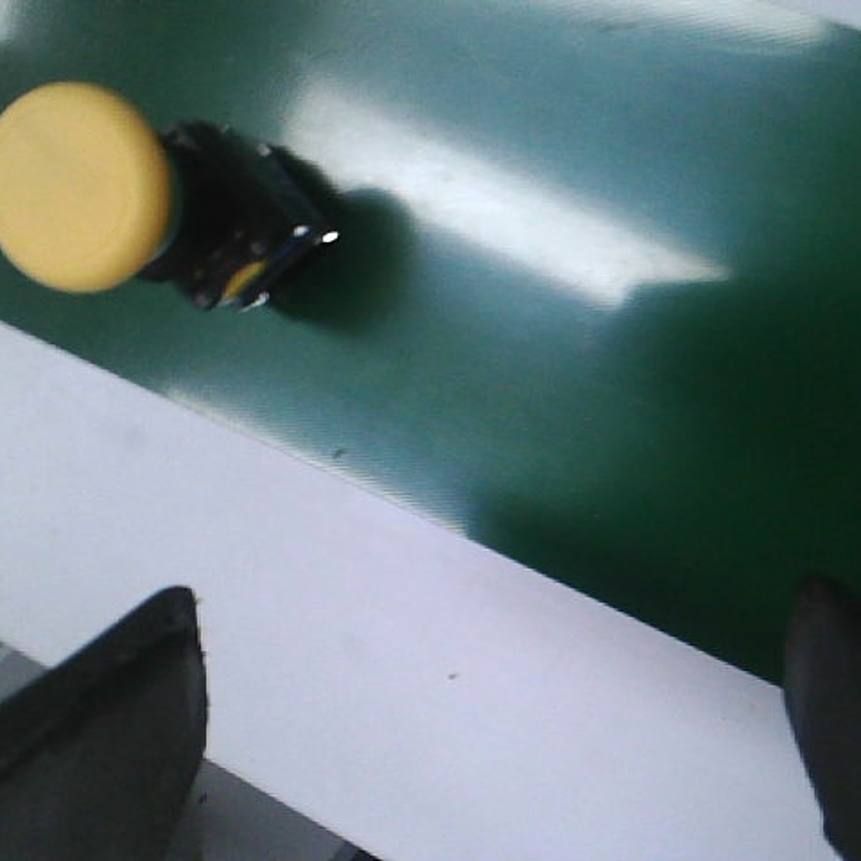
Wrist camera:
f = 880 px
Question: Still short of the yellow button seen at (74, 165) after the jaws advance 4 centimeters straight ahead?
Answer: yes

Question: In this picture, the yellow button seen at (74, 165) is left of the gripper or right?
Answer: left

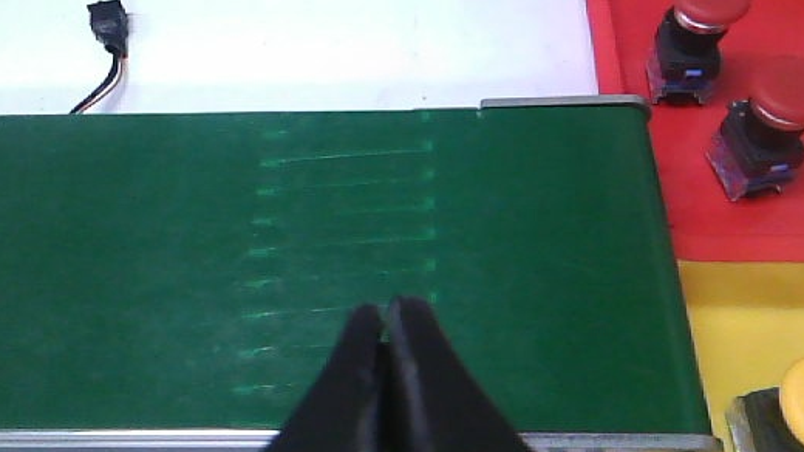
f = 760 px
Question: Still short of the small black connector seen at (109, 20) after the jaws advance 70 centimeters straight ahead?
Answer: no

Question: In this picture, the yellow tray seen at (758, 318) is left of the gripper or right?
Answer: right

